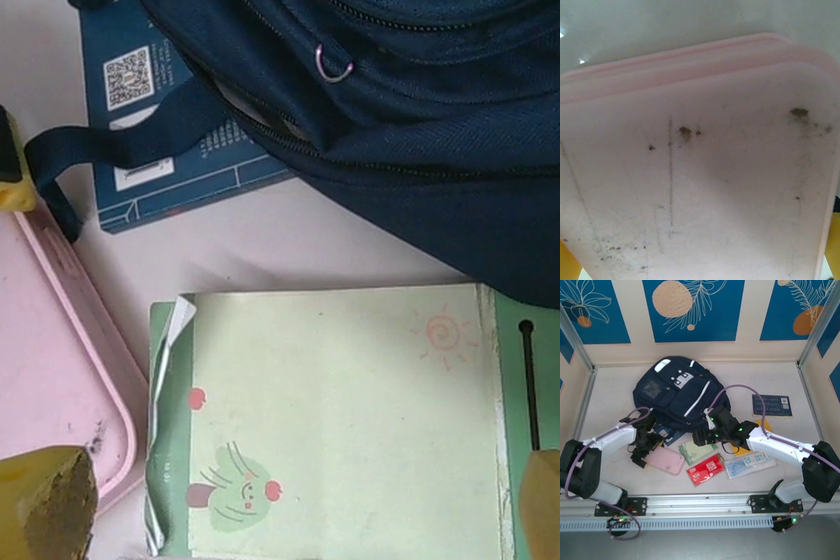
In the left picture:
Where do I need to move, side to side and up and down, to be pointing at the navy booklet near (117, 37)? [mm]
left: 88 mm, then up: 55 mm
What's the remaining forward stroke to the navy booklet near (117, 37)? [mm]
210 mm
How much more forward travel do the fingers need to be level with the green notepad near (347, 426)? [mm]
77 mm
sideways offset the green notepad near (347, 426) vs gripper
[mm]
right: 14 mm
